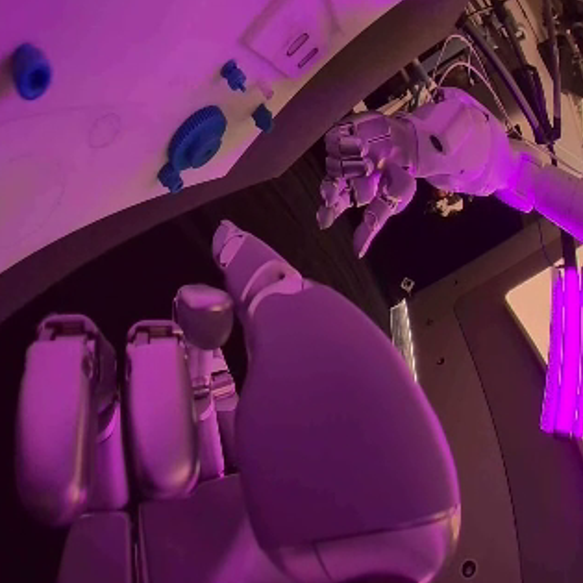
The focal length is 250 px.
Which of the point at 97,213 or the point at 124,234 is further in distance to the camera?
the point at 124,234

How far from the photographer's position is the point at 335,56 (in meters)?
0.27

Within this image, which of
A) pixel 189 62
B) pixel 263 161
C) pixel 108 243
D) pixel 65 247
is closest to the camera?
pixel 189 62

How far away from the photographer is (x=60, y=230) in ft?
0.46

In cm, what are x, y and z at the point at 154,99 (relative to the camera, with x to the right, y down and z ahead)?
(-8.6, -10.4, 13.2)

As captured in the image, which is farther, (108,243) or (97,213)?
(108,243)

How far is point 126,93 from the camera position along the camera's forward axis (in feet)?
0.36

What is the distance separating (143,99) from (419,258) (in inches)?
136.24

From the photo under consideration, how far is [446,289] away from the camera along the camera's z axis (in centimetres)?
281.1

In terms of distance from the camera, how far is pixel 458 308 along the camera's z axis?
2.43 m

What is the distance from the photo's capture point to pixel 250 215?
1.16 m

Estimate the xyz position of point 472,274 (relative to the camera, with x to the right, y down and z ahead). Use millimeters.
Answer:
(2205, -212, 2622)

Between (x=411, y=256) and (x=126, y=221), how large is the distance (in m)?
3.37

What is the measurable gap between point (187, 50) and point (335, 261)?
189.7 cm

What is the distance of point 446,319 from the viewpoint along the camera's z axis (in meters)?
2.45

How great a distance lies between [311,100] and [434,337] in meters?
2.57

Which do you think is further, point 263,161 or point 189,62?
point 263,161

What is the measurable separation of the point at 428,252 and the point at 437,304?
0.59 m

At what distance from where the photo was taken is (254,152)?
16.12 inches

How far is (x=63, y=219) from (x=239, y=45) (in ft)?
0.54

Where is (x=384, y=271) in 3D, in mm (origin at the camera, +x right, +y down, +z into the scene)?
(1254, -235, 3291)

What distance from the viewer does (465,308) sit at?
2351mm

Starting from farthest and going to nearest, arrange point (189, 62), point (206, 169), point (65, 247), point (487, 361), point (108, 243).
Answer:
point (487, 361)
point (206, 169)
point (108, 243)
point (65, 247)
point (189, 62)
